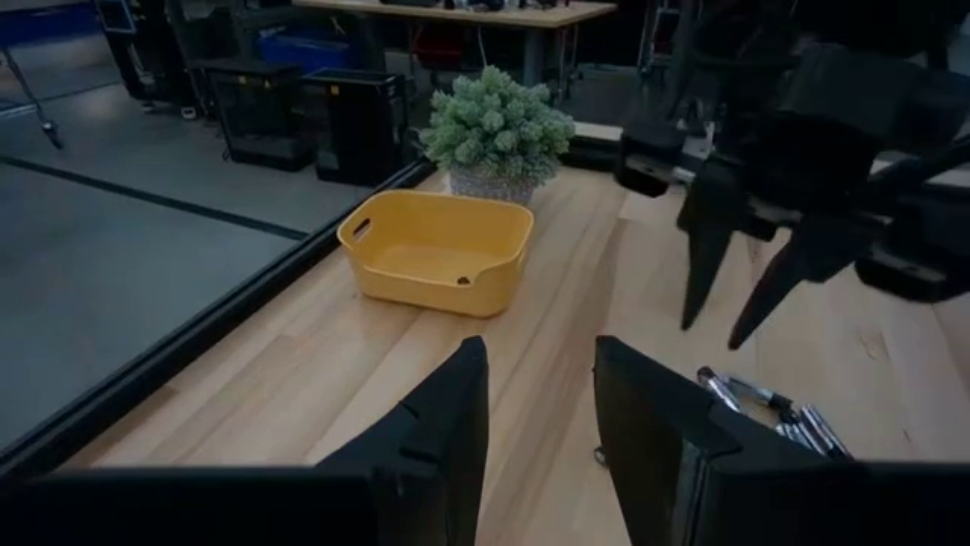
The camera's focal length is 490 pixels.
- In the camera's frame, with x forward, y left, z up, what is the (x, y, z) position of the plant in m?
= (0.466, -0.008, 0.134)
